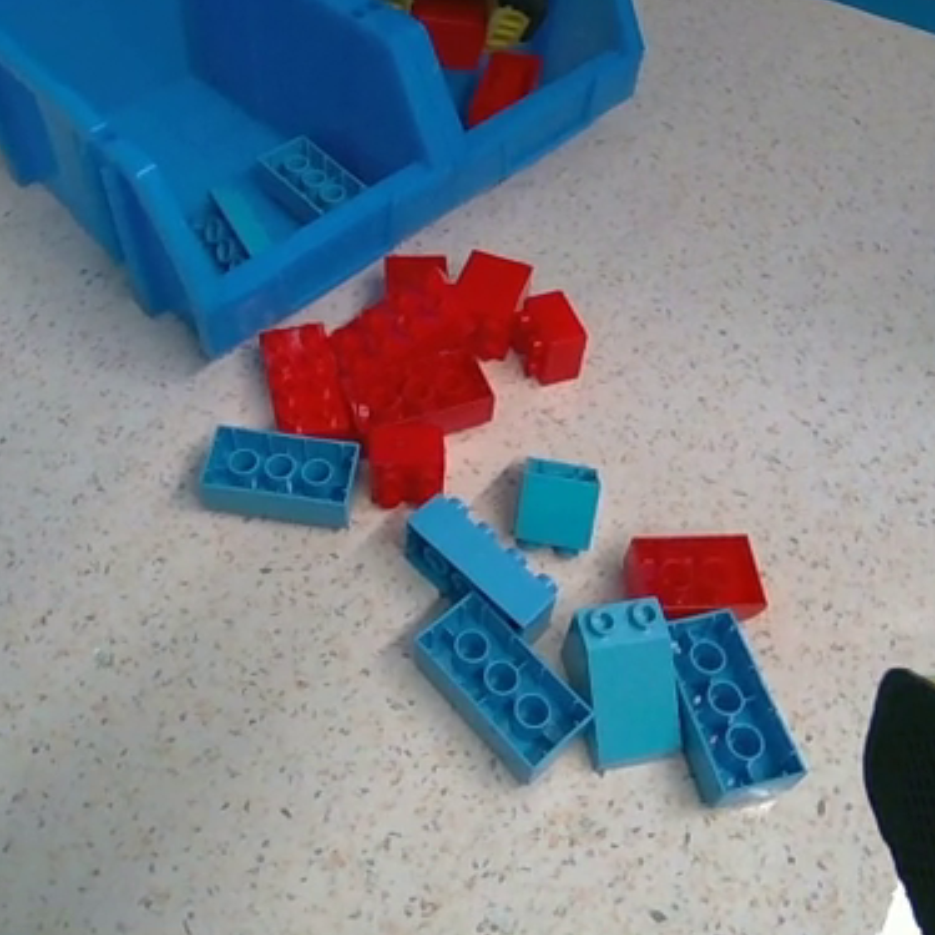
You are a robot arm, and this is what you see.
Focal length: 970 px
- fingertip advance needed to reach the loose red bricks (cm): 33
